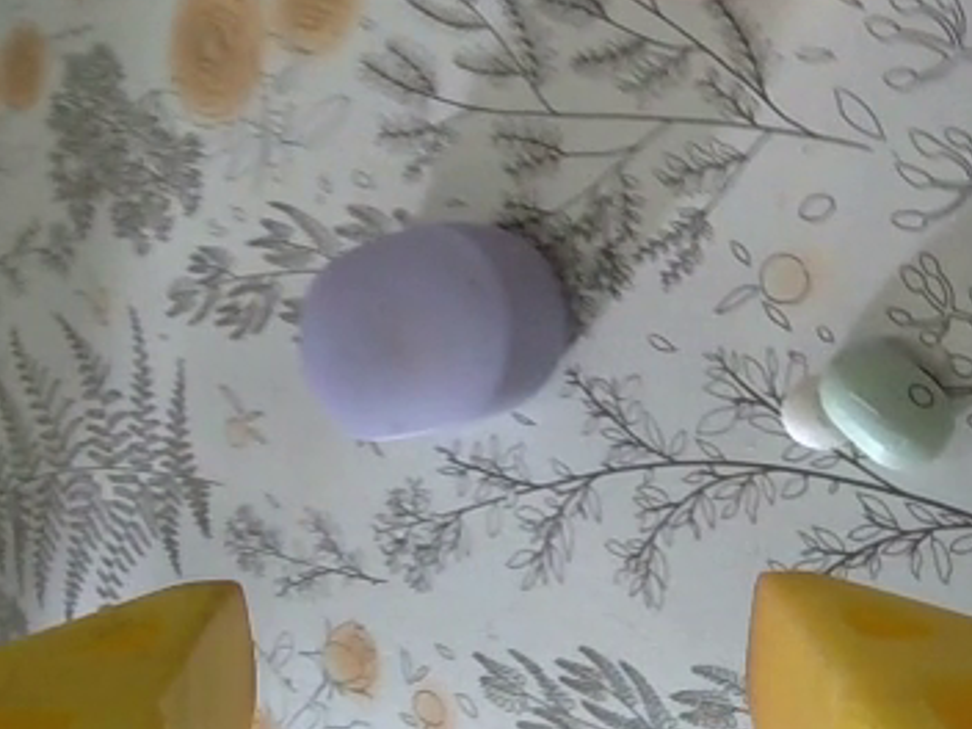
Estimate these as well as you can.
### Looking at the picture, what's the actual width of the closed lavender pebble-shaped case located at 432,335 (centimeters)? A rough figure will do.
4cm

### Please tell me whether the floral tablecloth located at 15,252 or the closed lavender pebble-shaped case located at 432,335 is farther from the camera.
the floral tablecloth

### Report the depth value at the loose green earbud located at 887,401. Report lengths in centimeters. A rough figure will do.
16cm

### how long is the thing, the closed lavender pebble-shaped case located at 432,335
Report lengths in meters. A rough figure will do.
0.06m

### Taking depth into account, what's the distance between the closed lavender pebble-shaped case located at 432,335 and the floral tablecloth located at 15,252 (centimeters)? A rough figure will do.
22cm

